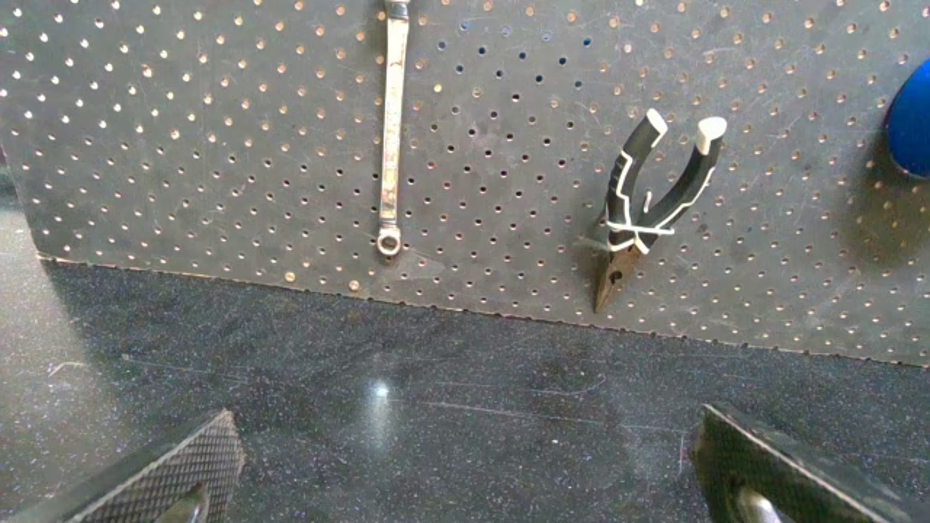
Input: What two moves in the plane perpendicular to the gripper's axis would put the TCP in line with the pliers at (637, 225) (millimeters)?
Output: Go 107 millimeters to the right and 44 millimeters down.
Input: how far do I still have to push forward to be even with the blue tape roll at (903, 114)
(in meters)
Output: About 0.252 meters, forward only.
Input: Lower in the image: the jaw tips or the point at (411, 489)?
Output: In the image, the point at (411, 489) appears lower than the jaw tips.
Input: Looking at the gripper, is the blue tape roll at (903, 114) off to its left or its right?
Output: My answer: right.
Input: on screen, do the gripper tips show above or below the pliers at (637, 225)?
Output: The gripper tips appear below the pliers at (637, 225) in the image.
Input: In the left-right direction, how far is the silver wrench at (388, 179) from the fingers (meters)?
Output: It's 0.063 meters to the left.
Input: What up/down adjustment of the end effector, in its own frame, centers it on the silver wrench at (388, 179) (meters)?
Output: Move 0.022 meters down.
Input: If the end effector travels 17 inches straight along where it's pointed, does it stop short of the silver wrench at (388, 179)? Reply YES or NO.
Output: NO
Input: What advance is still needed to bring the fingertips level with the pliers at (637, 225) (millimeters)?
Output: Estimated 228 millimeters.
